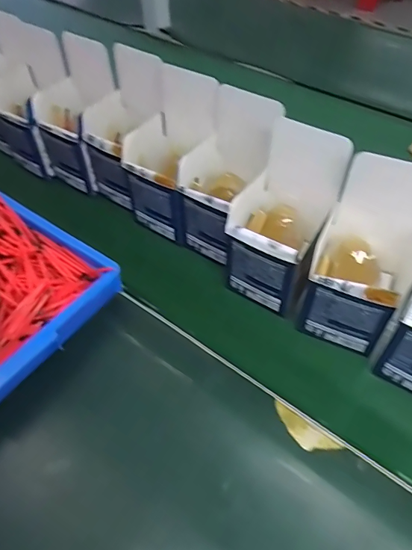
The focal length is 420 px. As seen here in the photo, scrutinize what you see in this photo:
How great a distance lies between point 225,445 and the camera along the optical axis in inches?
15.43

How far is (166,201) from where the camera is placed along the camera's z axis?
0.509 m

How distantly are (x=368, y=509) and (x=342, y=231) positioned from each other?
0.836 feet

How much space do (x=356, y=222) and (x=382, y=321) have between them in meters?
0.103

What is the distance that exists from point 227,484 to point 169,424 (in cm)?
7.5

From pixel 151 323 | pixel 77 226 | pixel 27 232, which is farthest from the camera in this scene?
pixel 77 226

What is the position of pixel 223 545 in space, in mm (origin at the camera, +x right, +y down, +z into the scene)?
(14, 219, 344)

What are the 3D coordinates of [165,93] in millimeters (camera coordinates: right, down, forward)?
(-49, -220, 514)

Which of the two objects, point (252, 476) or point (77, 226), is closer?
point (252, 476)

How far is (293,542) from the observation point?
34.3cm

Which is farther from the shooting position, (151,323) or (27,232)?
(27,232)

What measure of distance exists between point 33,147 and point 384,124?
2.124 feet

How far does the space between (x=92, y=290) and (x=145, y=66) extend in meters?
0.279

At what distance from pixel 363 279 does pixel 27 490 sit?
373mm

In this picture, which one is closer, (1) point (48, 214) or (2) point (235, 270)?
(2) point (235, 270)

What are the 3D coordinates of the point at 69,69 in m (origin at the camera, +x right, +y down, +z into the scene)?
(-0.191, -0.288, 0.594)

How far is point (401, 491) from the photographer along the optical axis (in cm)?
35.5

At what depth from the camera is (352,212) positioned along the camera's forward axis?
42.3cm

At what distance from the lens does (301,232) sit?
1.494ft

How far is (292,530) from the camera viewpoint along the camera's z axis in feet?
1.143

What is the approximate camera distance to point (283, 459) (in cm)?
38.0

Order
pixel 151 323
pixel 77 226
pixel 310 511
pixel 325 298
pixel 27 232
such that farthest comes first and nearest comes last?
pixel 77 226, pixel 27 232, pixel 151 323, pixel 325 298, pixel 310 511

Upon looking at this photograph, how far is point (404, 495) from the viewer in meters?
0.353
